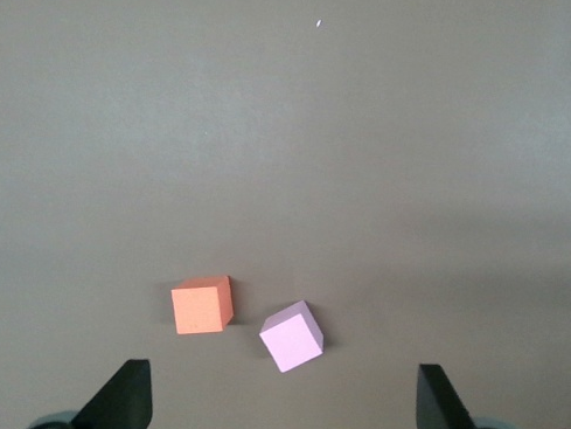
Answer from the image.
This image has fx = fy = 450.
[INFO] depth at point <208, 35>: 60.8 cm.
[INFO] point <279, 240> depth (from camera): 62.9 cm.
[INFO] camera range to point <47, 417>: 69.9 cm.
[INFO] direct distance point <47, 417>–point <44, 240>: 27.2 cm.
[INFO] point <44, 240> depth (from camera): 66.6 cm.
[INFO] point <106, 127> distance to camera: 63.7 cm.
